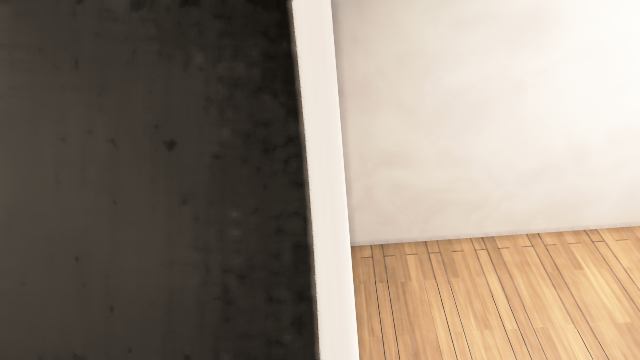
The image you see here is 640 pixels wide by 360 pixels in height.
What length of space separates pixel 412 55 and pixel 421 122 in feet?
1.21

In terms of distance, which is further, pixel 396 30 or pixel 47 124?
pixel 396 30

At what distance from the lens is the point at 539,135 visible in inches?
90.60

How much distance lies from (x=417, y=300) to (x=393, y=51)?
1351 mm

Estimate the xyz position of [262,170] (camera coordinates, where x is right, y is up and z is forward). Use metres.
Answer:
(-0.043, 0.007, 0.329)

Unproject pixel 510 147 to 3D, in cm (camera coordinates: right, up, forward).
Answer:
(102.4, 17.5, 234.7)

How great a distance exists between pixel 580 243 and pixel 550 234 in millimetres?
167

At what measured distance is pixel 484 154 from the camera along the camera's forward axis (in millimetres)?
2375

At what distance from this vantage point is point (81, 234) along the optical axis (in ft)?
0.33

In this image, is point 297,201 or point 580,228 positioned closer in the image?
point 297,201

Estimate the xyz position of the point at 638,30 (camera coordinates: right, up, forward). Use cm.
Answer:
(143.0, 67.1, 196.2)

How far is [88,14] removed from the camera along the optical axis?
0.364ft

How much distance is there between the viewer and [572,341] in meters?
2.17

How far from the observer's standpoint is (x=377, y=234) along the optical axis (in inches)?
108.21

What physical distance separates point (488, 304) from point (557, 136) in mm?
970

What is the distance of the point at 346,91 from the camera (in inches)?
84.34

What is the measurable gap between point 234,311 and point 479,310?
2.40 meters

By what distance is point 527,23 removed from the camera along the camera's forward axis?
194.1 cm

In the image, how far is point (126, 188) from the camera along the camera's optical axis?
0.12 meters

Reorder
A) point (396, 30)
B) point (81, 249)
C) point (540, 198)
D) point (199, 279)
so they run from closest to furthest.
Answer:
point (81, 249)
point (199, 279)
point (396, 30)
point (540, 198)

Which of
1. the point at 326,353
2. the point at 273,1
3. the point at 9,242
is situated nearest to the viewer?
the point at 326,353

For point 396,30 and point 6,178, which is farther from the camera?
point 396,30

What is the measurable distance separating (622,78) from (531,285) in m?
1.16
